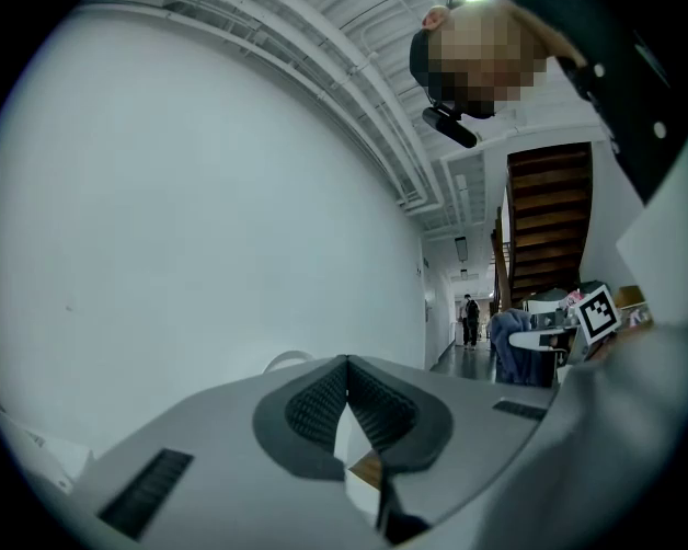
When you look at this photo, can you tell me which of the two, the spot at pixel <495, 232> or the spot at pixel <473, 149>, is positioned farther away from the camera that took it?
the spot at pixel <495, 232>

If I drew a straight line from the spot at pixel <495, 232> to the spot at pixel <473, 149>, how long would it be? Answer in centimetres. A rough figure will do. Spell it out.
one hundred ninety-six centimetres

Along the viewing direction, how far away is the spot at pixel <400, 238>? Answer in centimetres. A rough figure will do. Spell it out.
one hundred seventy-four centimetres

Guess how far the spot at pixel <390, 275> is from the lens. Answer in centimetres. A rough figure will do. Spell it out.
one hundred thirty-nine centimetres

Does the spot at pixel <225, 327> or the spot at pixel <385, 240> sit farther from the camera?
the spot at pixel <385, 240>

